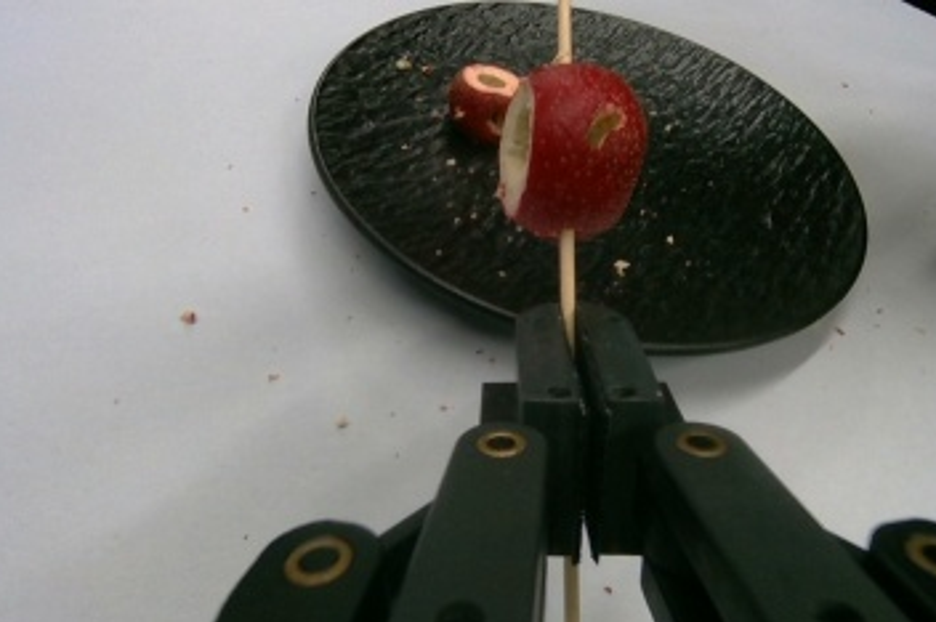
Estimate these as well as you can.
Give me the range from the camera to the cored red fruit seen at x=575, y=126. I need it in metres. ~0.09 m
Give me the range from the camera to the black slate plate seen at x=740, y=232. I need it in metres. ~0.21 m
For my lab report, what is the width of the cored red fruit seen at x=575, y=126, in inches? ~1 in
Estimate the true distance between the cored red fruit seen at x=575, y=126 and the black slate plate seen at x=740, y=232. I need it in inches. ~6 in
